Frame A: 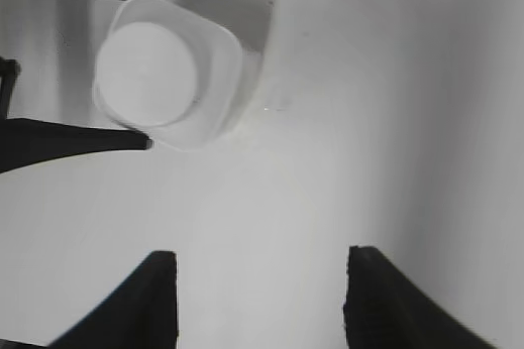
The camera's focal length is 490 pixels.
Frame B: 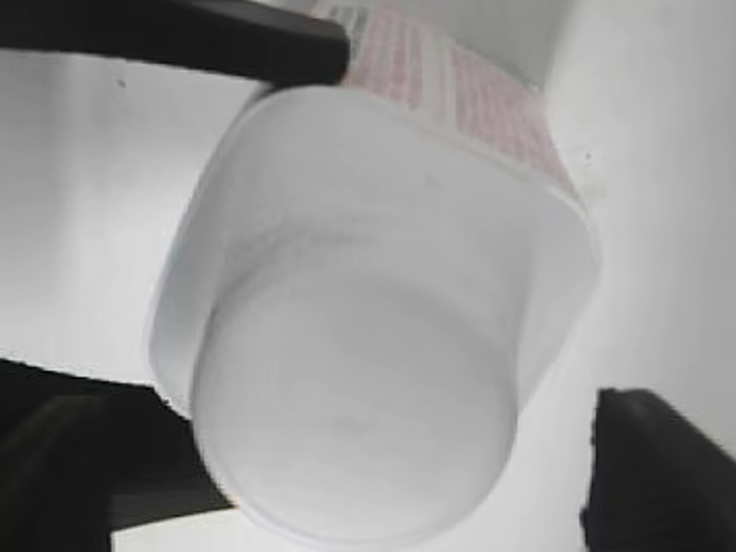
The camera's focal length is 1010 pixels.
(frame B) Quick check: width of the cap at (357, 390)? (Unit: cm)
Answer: It measures about 3.8 cm.
